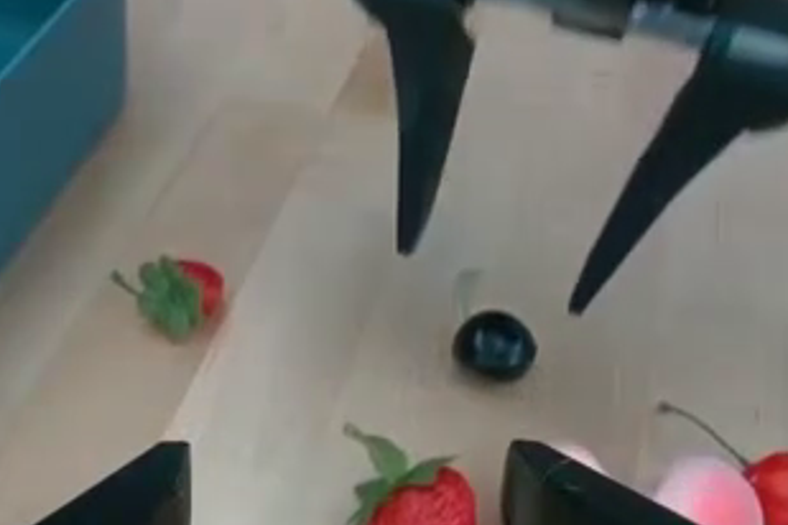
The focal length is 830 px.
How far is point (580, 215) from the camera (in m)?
0.315
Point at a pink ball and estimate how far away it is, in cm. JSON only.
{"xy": [705, 490], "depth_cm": 21.4}
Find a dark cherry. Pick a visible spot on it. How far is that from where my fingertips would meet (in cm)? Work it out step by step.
Where the fingertips would meet: at (349, 486), depth ≈ 11.0 cm
Dark cherry: at (496, 345), depth ≈ 25.6 cm
Forward = object depth - fingertip depth = 25.6 - 11.0 = 14.6 cm
Right of the fingertips ≈ 5.9 cm
Down from the fingertips ≈ -1.8 cm
Total distance = sqrt(forward^2 + right^2 + down^2) = sqrt(14.6^2 + 5.9^2 + (-1.8)^2) = 15.8 cm
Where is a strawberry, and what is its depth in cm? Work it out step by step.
Position in the image: (414, 500)
Edge pixels: (355, 509), (475, 506)
Apparent size = sqrt((475 - 355)^2 + (509 - 506)^2) = 120 px
True size ≈ 3.2 cm
Distance = focal length * true size / apparent size = 830 * 3.2 / 120 = 22.1 cm
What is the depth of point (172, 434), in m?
0.262
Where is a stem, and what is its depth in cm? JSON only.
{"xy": [664, 409], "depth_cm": 26.3}
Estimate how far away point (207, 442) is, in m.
0.260
